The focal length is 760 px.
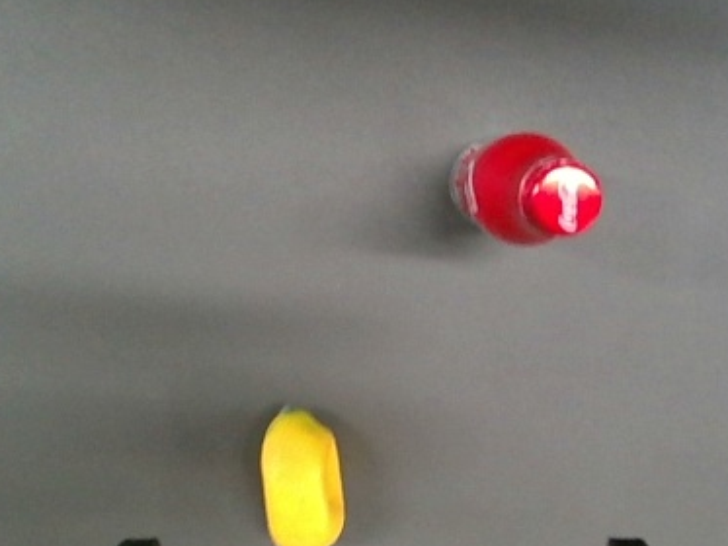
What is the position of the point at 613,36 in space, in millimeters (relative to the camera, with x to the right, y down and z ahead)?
(148, -141, 439)

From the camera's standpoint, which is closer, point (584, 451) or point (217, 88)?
point (217, 88)

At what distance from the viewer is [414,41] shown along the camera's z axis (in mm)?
438

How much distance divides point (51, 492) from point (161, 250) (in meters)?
0.164

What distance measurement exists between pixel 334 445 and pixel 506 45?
25.8cm

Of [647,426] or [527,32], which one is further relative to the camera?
[647,426]

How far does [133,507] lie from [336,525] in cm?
13.0

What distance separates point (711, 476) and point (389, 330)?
0.235 metres

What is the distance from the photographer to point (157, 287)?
453 millimetres

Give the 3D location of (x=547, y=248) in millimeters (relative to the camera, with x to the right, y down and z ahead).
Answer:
(112, -15, 453)

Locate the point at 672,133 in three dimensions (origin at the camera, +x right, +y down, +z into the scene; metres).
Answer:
(0.188, -0.085, 0.447)

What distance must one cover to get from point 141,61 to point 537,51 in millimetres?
227

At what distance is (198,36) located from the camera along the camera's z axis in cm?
43.6

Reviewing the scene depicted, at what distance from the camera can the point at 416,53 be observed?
17.28 inches

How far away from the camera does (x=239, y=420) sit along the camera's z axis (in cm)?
46.3

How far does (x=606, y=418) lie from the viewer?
46.7cm

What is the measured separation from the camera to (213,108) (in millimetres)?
441

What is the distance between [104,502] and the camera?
1.533 feet

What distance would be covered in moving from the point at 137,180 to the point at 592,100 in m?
0.271

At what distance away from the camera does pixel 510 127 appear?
17.50 inches
